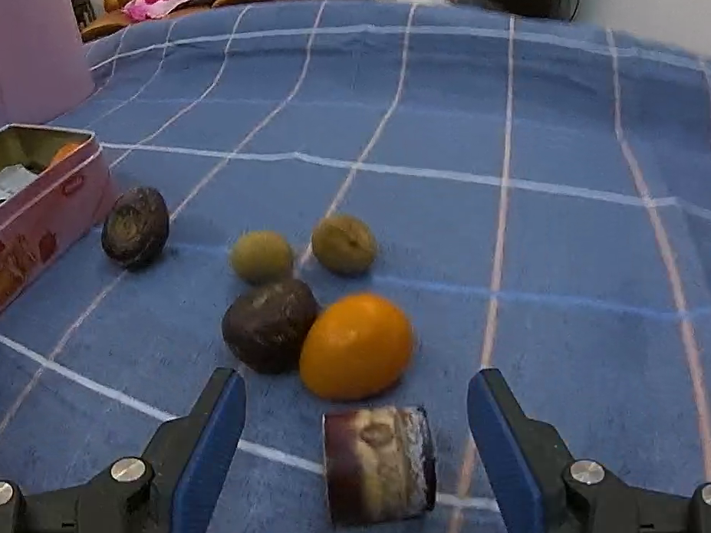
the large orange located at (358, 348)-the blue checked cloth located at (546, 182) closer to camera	The large orange
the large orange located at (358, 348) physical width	3.4 cm
